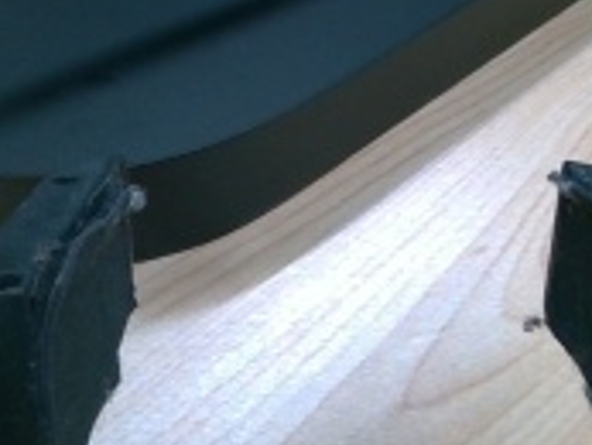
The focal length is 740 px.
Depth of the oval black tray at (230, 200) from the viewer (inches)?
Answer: 6.4in
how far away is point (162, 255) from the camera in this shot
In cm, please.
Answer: 16.5cm
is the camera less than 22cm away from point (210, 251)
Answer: yes
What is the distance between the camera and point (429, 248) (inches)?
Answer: 6.7in
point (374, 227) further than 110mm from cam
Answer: yes
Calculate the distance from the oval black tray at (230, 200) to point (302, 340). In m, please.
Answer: 0.034m
